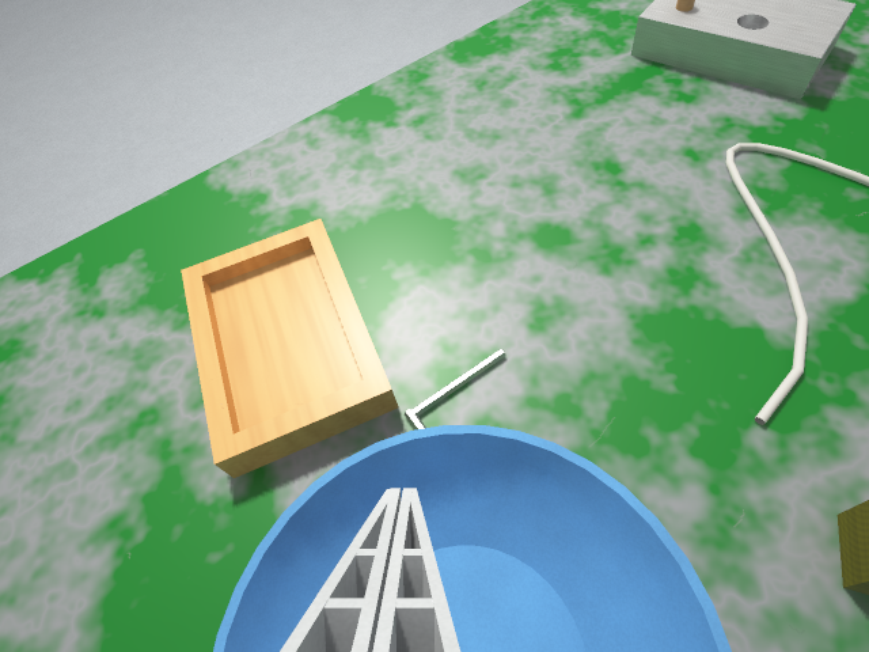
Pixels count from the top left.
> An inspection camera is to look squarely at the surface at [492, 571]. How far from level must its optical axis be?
Approx. 90°
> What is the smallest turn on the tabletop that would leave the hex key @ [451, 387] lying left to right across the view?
Approx. 35°
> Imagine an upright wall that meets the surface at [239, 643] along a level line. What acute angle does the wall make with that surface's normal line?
Approx. 62°
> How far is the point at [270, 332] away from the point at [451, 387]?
Approx. 0.08m
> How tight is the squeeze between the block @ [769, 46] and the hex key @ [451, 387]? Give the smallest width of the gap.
Approx. 0.23m
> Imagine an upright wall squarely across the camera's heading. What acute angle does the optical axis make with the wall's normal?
Approx. 56°
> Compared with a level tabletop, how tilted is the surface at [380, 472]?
Approx. 59°
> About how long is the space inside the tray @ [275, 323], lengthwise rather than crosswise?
Approx. 0.09m
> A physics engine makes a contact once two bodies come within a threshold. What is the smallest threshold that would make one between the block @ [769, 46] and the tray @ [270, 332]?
Approx. 0.23m
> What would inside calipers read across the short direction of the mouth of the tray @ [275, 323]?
Approx. 0.05m
